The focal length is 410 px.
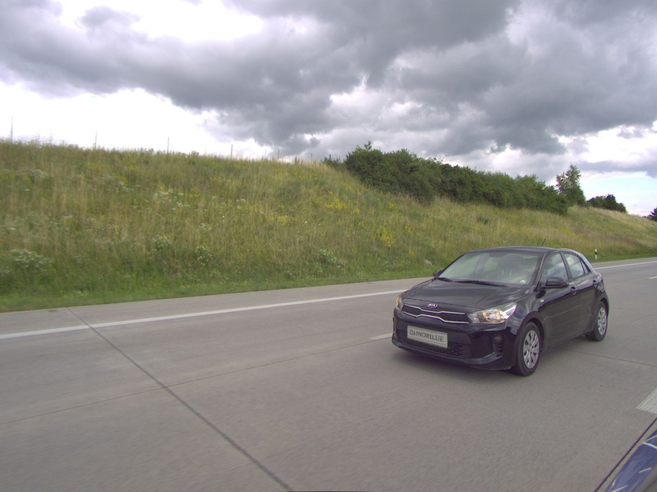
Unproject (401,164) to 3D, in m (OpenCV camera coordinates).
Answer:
(7.70, -8.22, 42.65)

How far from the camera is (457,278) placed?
5792 mm

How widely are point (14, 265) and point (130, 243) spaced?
3.67m

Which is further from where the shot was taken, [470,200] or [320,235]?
[470,200]

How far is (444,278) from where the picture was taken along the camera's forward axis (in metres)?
6.03

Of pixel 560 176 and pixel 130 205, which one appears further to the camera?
pixel 560 176

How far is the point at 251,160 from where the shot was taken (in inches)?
1258

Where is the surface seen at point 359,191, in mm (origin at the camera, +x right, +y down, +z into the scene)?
(2626, -4407, 33988)

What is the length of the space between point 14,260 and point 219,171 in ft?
49.3

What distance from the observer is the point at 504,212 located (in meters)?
49.5

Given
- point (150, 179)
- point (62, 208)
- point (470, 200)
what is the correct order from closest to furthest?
point (62, 208)
point (150, 179)
point (470, 200)

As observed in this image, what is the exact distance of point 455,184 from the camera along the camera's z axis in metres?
45.7

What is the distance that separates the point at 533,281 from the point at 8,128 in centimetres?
2442

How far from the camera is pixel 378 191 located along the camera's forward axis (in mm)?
36475

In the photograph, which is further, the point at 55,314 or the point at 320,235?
the point at 320,235

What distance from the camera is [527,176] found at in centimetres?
6801

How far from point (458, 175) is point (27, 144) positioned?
3964cm

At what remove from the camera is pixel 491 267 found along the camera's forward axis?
6.85 m

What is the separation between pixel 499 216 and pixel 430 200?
10557 mm

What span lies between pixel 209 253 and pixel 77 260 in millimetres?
4632

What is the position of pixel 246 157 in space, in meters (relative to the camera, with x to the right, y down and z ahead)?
(-6.39, -6.64, 31.60)

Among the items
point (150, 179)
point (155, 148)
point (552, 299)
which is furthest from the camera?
point (155, 148)

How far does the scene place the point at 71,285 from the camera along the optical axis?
40.5 ft
